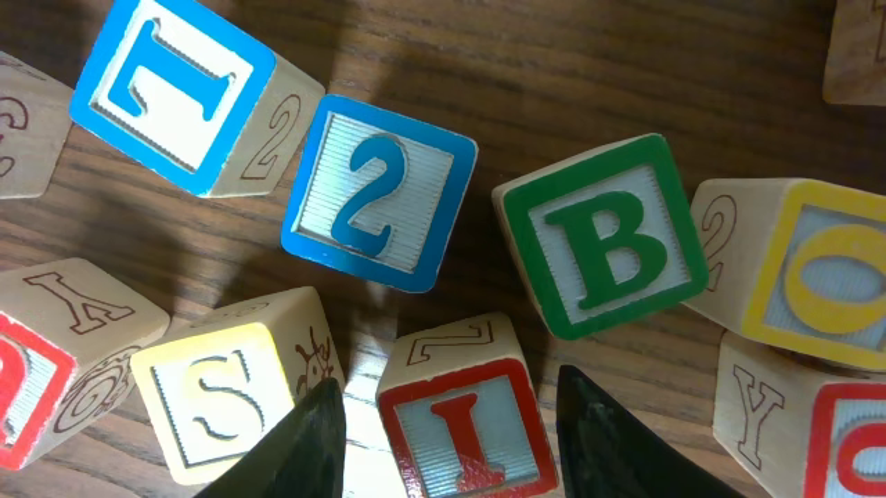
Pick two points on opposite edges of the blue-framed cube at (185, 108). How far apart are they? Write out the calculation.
Real size ≈ 3.0 cm
Edges: (150, 168), (235, 26)
Size in pixels = √((235 - 150)² + (168 - 26)²) = 165 px
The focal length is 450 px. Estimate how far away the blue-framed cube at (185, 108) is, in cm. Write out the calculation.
Distance = focal length · real size / size in pixels = 450 · 3.0 / 165 = 8.2 cm
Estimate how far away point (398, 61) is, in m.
0.106
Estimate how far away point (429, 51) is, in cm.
10.6
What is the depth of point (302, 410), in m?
0.075
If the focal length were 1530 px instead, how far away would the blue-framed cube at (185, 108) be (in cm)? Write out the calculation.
Distance = focal length · real size / size in pixels = 1530 · 3.0 / 165 = 27.8 cm
